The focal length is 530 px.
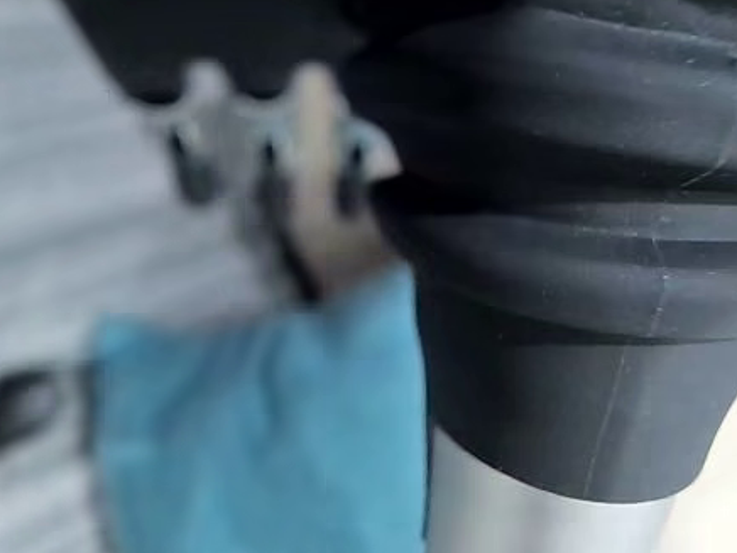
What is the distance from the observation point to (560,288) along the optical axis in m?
0.070

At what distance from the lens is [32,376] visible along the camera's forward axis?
0.444 metres

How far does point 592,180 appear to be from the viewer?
0.067m

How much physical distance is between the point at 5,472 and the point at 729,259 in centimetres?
51.3

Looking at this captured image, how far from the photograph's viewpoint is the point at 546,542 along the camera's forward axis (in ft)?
0.300

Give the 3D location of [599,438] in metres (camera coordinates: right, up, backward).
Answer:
(0.036, -0.025, -0.083)

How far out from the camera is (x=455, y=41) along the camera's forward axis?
0.222ft

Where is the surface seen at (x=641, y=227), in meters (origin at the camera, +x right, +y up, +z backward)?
(0.035, 0.006, -0.072)

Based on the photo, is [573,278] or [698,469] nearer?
[573,278]

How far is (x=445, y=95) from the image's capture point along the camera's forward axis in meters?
0.069

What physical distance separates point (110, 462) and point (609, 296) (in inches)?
18.23

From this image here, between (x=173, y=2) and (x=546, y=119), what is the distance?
2.55 inches

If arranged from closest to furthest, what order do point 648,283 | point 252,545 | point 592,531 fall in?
point 648,283 < point 592,531 < point 252,545

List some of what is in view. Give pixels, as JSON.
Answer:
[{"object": "blue cushion", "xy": [261, 499]}]

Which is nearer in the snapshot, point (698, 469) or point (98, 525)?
point (698, 469)

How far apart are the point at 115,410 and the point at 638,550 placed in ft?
1.442

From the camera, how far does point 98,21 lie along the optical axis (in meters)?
0.085

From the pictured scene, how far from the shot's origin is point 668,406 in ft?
0.266
